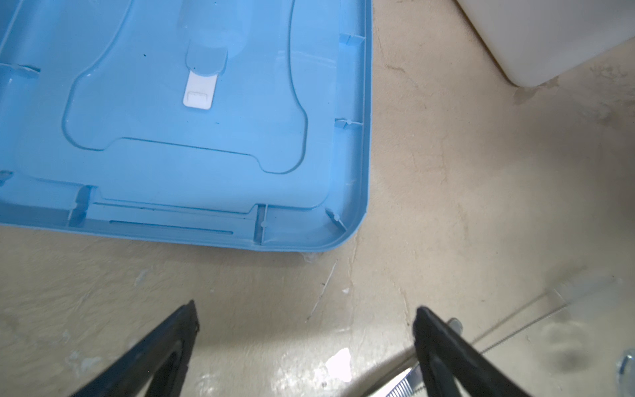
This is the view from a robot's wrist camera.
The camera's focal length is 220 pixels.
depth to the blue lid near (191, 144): 0.146 m
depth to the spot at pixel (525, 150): 0.214 m
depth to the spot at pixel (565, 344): 0.184 m
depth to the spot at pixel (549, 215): 0.205 m
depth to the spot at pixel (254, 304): 0.142 m
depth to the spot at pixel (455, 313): 0.170 m
